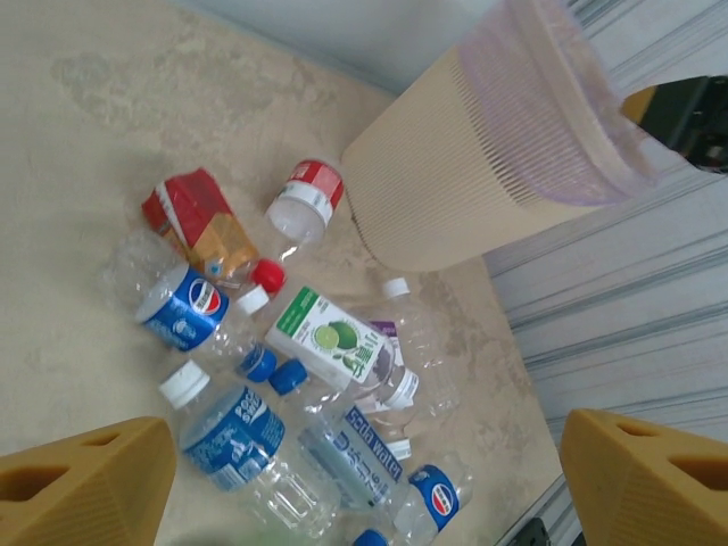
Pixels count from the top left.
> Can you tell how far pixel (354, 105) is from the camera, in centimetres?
Its depth is about 71.2 centimetres.
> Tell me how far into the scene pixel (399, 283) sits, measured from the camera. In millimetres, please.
Pixel (399, 283) sits about 534 millimetres away.
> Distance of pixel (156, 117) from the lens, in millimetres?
435 millimetres.
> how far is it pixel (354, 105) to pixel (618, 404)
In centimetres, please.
About 66.0 centimetres, straight-line.
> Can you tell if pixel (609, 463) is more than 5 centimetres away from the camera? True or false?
True.
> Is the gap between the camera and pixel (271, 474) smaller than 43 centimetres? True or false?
True.
